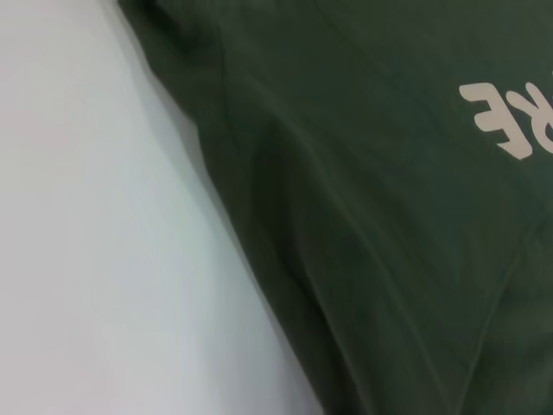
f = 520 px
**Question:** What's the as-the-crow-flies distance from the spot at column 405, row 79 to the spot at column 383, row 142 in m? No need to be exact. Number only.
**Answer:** 0.05

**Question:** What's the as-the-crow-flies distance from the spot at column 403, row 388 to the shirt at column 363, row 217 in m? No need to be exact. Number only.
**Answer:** 0.07

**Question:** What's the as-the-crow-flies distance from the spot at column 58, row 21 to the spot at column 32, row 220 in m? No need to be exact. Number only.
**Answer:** 0.09

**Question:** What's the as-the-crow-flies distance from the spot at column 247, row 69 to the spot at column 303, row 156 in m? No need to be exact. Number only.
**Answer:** 0.05

